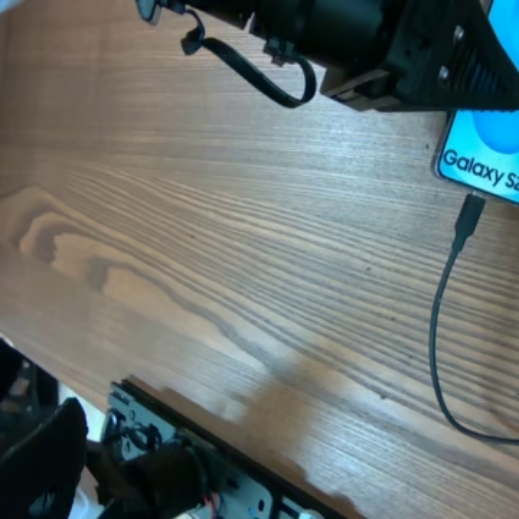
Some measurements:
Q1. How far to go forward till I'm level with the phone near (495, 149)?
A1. 21.2cm or so.

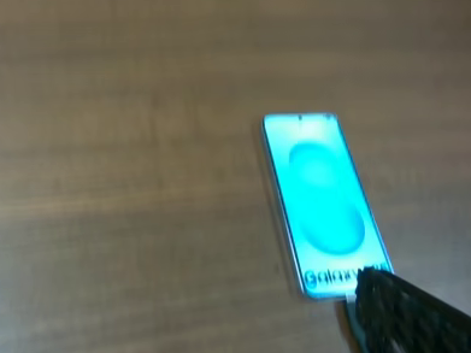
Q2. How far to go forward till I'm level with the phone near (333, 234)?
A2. 15.8cm or so.

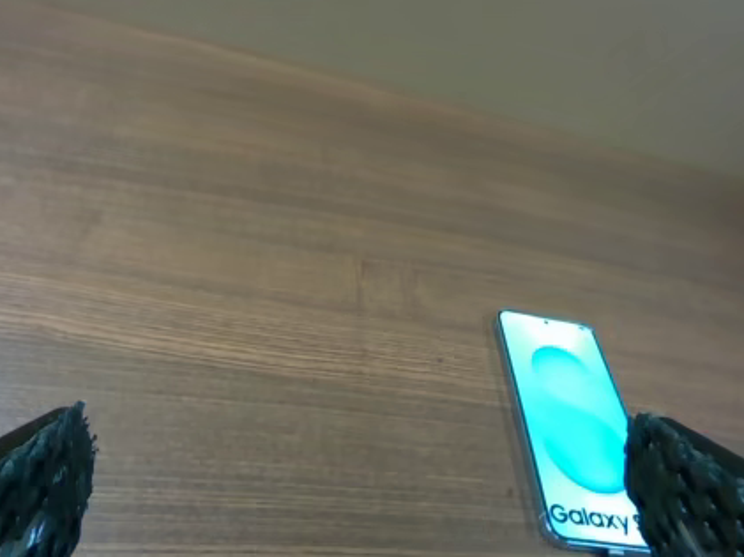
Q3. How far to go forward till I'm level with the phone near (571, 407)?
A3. 18.0cm or so.

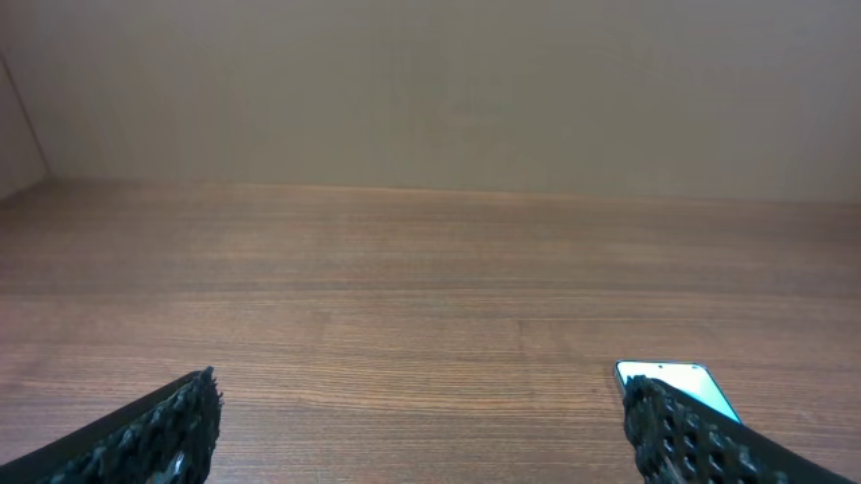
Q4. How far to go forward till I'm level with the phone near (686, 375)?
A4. 17.7cm or so.

